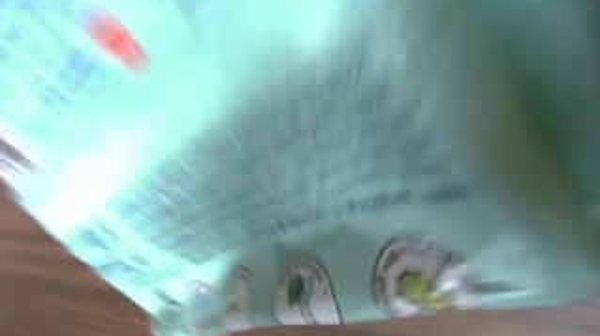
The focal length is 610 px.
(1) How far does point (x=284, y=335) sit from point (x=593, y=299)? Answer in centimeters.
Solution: 7.5 cm.
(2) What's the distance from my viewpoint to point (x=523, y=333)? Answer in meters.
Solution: 0.106 m.
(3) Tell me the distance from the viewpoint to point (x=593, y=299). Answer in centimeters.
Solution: 9.4 cm.
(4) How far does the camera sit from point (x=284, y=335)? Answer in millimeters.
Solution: 146 mm.
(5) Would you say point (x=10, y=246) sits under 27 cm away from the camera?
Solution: Yep.
